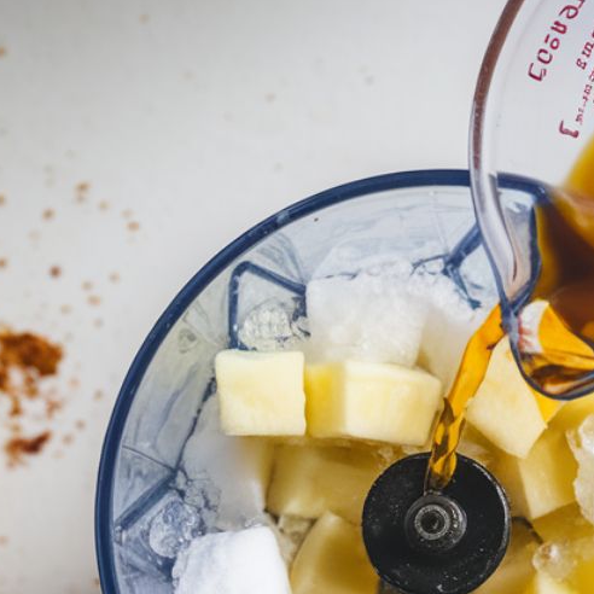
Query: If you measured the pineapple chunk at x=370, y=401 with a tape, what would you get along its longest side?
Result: 3.0 cm
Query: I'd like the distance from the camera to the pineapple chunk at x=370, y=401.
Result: 49.4 cm
